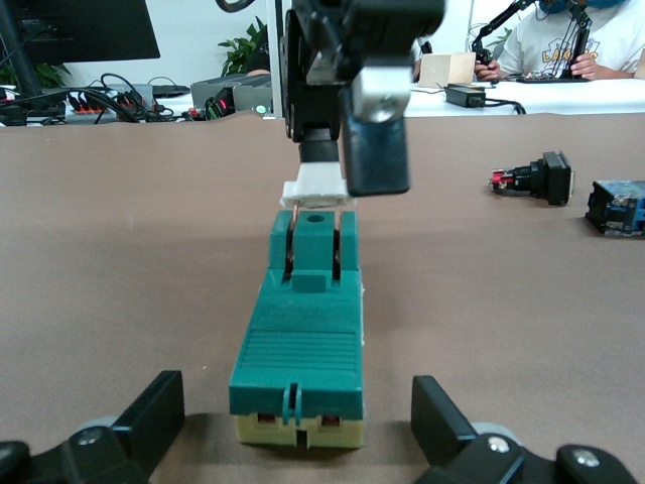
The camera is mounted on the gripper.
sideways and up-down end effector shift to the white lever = Right: 5 mm; up: 89 mm
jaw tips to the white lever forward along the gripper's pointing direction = 52 mm
